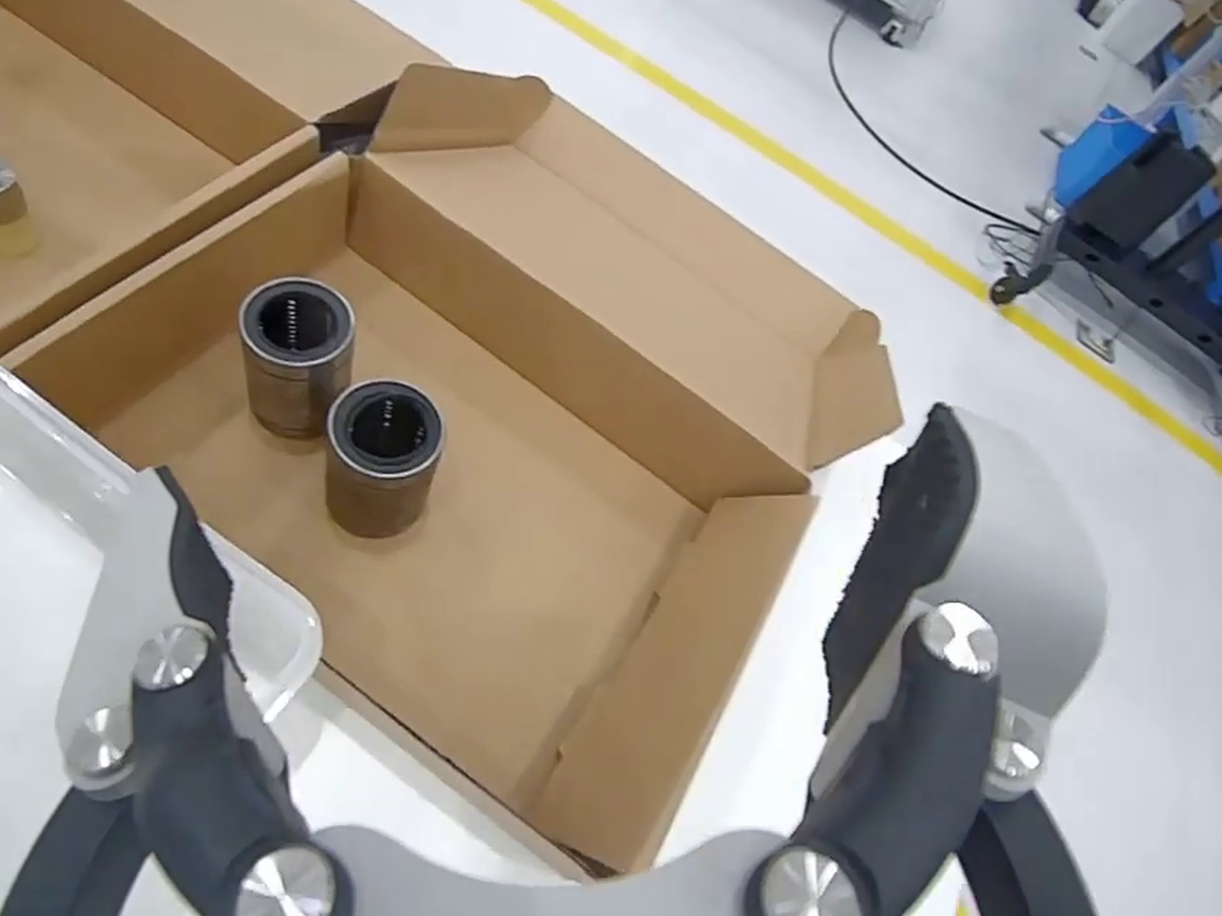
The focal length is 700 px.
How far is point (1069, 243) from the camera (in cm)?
184.2
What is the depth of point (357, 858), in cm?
6.1
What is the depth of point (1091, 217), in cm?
182.6
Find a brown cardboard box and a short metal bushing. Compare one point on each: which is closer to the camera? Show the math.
Brown cardboard box: pixel (640, 384), depth ≈ 40.5 cm
Short metal bushing: pixel (294, 324), depth ≈ 35.2 cm
Compare the depths: 35.2 < 40.5
Answer: short metal bushing
